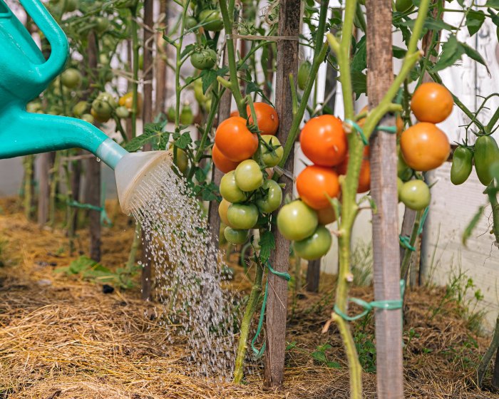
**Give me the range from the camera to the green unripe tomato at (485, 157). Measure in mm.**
1286 millimetres

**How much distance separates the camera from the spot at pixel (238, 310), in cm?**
164.4 centimetres

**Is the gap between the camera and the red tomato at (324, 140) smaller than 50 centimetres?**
No

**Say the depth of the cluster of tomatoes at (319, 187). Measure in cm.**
109.5 centimetres

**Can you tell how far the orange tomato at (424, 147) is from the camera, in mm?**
1073 millimetres

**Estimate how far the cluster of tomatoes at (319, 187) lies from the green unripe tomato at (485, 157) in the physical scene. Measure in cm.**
33.2 centimetres

